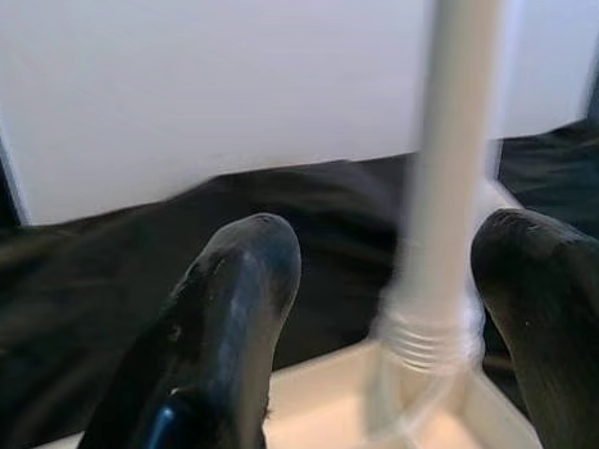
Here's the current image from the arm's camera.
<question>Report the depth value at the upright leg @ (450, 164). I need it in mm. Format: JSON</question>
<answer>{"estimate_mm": 207}</answer>
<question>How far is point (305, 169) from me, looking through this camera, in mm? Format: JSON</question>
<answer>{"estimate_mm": 484}</answer>
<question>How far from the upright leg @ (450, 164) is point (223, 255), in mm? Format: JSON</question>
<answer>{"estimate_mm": 152}</answer>
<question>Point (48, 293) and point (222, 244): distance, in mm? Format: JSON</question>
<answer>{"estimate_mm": 294}</answer>
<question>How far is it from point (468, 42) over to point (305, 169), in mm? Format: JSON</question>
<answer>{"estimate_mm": 302}</answer>
